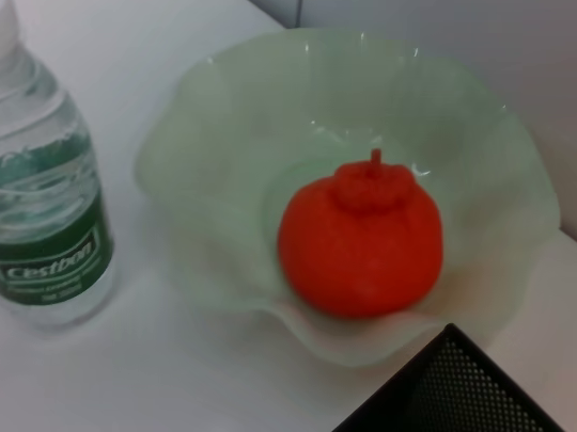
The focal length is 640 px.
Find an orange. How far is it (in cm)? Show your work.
Location: (360, 241)
Endpoints: (289, 284), (434, 203)
Apparent span = sqrt((434 - 289)**2 + (284 - 203)**2) = 166 px
Physical span ~ 8.8 cm
Depth = focal length * physical span / apparent span = 640 * 8.8 / 166 = 33.9 cm
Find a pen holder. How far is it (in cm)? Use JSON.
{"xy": [456, 389], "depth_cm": 24.2}
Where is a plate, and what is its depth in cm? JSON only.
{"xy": [190, 156], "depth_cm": 34.9}
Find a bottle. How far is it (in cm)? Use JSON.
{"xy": [34, 197], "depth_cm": 24.2}
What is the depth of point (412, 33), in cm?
41.3
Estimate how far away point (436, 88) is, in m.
0.394
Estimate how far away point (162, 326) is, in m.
0.330
